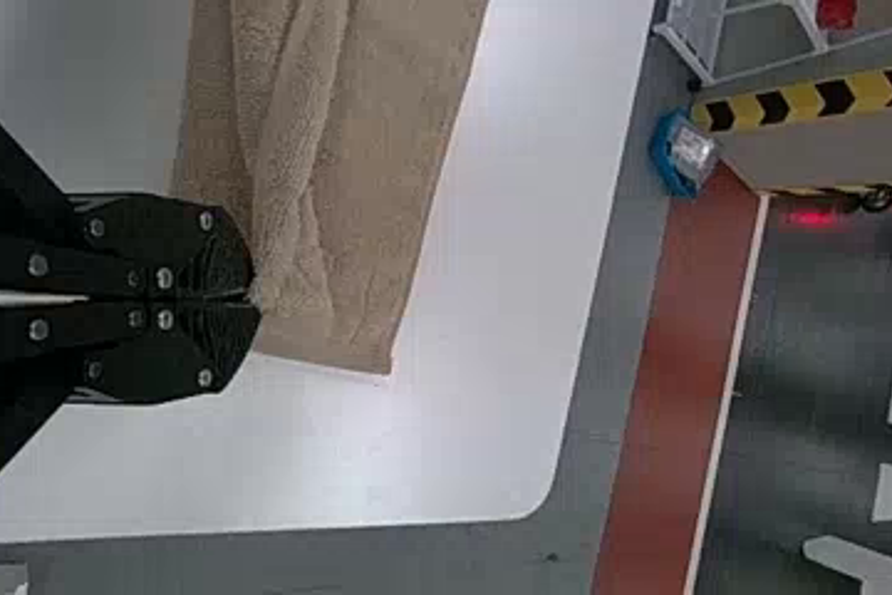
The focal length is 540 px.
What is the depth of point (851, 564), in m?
3.525
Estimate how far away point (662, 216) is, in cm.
212.4
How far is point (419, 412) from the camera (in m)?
0.387
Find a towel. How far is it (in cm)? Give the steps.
Position in the image: (370, 97)
Edges: (178, 155), (434, 187)
Span in pixels = sqrt((434 - 178)^2 + (187 - 155)^2) = 258 px
Physical span ≈ 15.7 cm
Depth = focal length * physical span / span in pixels = 540 * 15.7 / 258 = 32.9 cm
